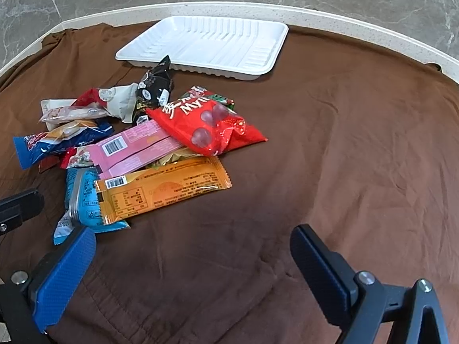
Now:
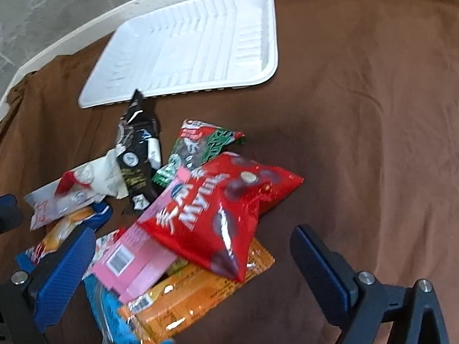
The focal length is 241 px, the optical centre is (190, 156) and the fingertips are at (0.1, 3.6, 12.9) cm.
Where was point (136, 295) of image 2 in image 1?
[115, 175]
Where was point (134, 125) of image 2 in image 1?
[156, 77]
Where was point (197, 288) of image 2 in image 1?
[167, 181]
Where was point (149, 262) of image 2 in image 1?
[136, 153]
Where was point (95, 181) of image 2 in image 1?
[113, 101]
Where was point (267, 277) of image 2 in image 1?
[223, 195]
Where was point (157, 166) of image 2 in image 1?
[163, 105]
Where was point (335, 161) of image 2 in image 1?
[294, 135]
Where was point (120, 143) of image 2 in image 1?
[143, 81]
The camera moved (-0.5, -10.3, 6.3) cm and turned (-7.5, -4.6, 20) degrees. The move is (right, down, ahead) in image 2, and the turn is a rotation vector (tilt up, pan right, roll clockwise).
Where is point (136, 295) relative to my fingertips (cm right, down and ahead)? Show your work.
In image 1: (115, 175)
Lens distortion: too large to triangulate
Estimated depth ~ 16.8 cm
Right of the camera ~ -4.4 cm
Down from the camera ~ 11.2 cm
Offset = (right, down, depth) - fingertips = (-4.4, 11.2, 16.8) - (0.1, 3.6, 12.9) = (-4.5, 7.6, 3.9) cm
Between the fingers? no
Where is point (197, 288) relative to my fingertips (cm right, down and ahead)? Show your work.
In image 1: (167, 181)
Lens distortion: too large to triangulate
Estimated depth ~ 16.5 cm
Right of the camera ~ 0.5 cm
Down from the camera ~ 10.1 cm
Offset = (right, down, depth) - fingertips = (0.5, 10.1, 16.5) - (0.1, 3.6, 12.9) = (0.4, 6.5, 3.6) cm
Between the fingers? no
